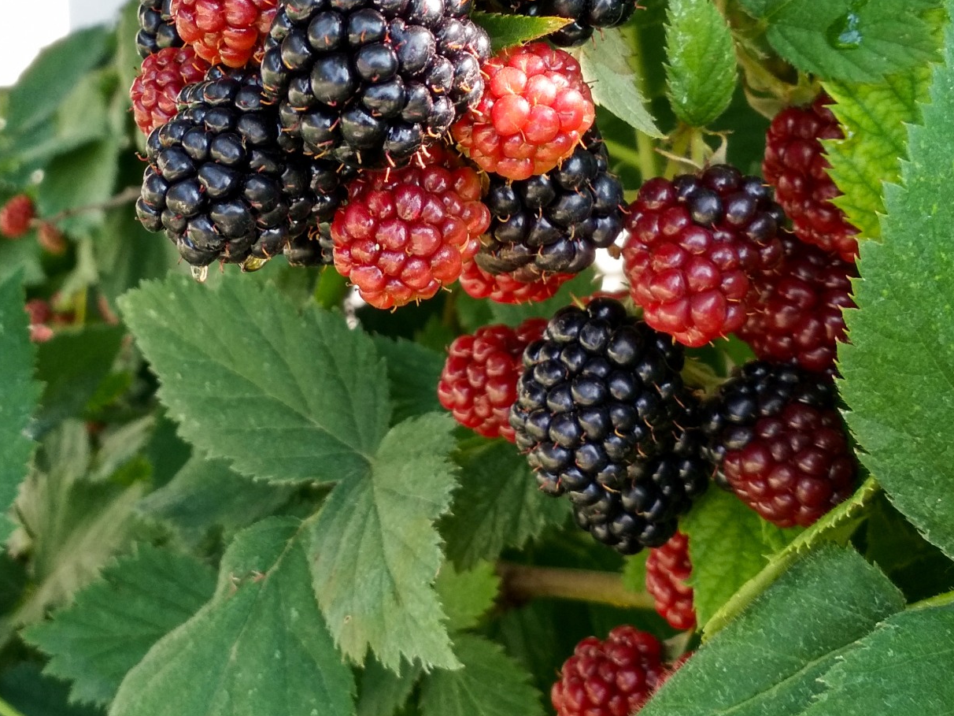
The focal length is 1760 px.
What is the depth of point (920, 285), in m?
0.148
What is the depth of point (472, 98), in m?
0.151
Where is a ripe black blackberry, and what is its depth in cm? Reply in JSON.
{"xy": [611, 424], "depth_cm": 17.3}
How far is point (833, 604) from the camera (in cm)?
16.0
